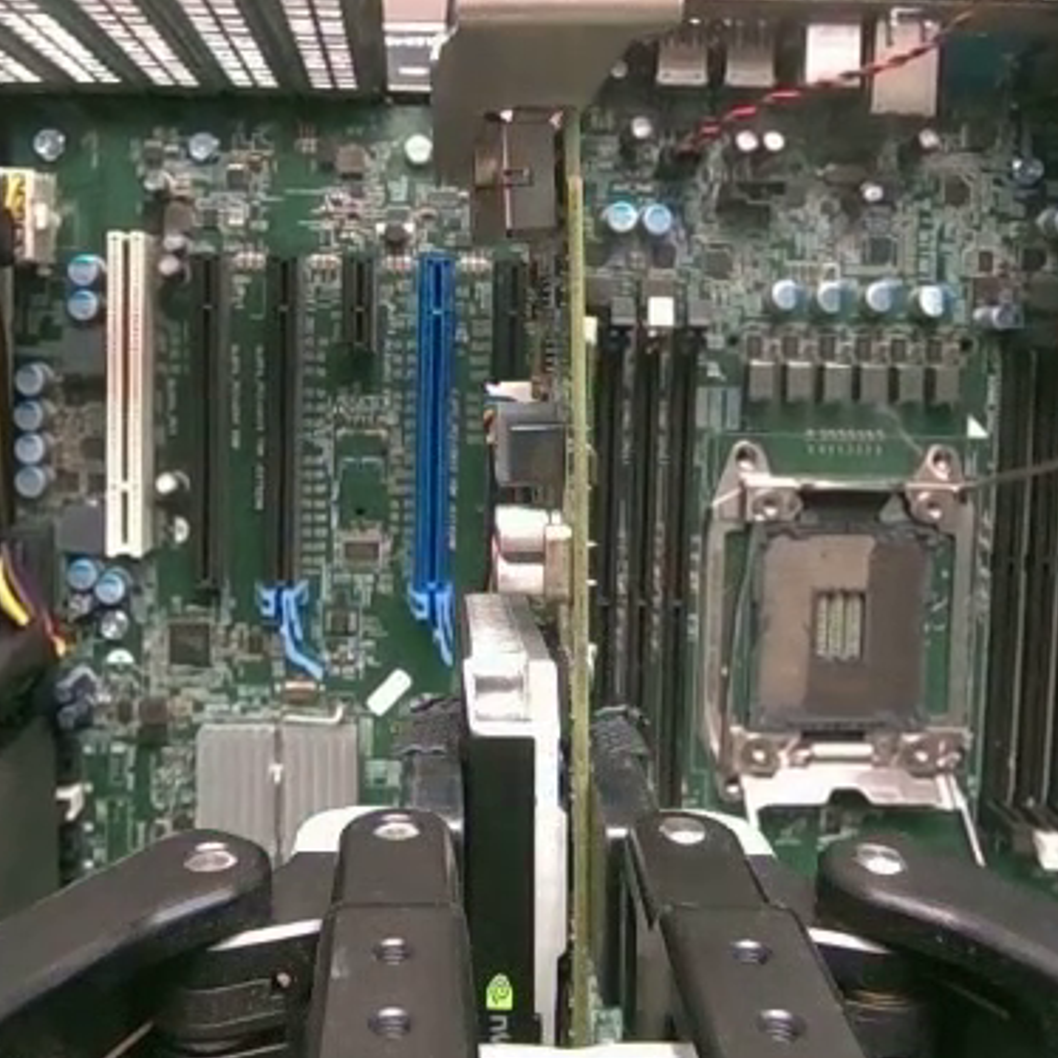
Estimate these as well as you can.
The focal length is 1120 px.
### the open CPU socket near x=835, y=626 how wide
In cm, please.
Around 7.8 centimetres across.

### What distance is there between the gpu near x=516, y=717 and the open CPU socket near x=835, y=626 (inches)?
Approximately 8.3 inches.

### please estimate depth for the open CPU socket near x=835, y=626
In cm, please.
31.4 centimetres.

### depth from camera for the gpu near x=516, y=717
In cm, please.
Close to 13.1 centimetres.

